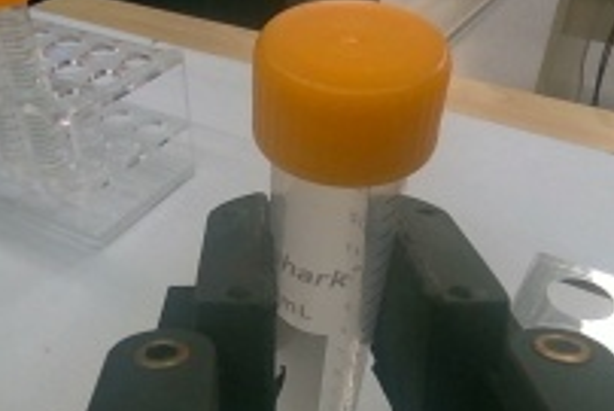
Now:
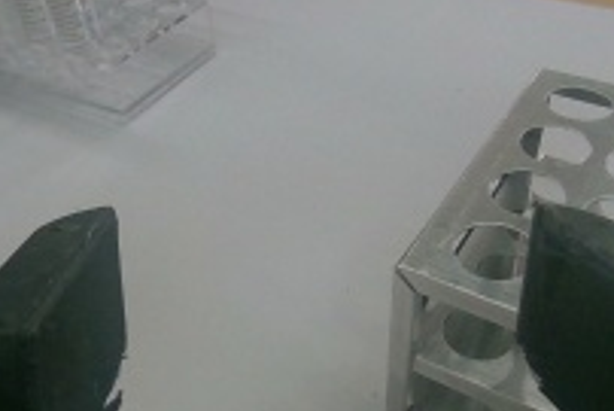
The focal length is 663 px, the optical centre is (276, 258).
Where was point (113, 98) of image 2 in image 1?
[90, 221]
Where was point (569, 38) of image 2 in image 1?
[545, 175]
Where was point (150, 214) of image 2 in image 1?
hidden
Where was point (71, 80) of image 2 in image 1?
[45, 199]
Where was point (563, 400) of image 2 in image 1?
on the gripper
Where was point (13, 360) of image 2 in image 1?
on the gripper
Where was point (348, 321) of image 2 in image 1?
out of view
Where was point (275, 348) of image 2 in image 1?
out of view
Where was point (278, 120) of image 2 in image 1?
hidden
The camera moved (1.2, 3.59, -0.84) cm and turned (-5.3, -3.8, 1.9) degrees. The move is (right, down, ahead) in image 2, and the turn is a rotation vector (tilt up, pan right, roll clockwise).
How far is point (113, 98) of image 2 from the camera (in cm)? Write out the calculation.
Match in image 1: (90, 221)
Lens distortion: small
Without the rotation = (90, 221) rotated by (5.3, 3.8, -1.9) degrees = (133, 166)
Parallax in y = 166 − 98 = 68 px
Pixels from centre = 166 − 258 = -92 px
Depth = (focal length × move down − pixels from centre × move ahead) / parallax = (663 × 3.59 − (-92) × (-0.84)) / 68 = (2380.17 − 77.28) / 68 = 2302.89 / 68 = 33.9 cm
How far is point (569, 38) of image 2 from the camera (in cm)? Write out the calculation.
Match in image 1: (545, 175)
Lens distortion: small
Without the rotation = (545, 175) rotated by (5.3, 3.8, -1.9) degrees = (599, 98)
Parallax in y = 98 − 38 = 60 px
Pixels from centre = 98 − 258 = -160 px
Depth = (focal length × move down − pixels from centre × move ahead) / parallax = (663 × 3.59 − (-160) × (-0.84)) / 60 = (2380.17 − 134.4) / 60 = 2245.77 / 60 = 37.4 cm
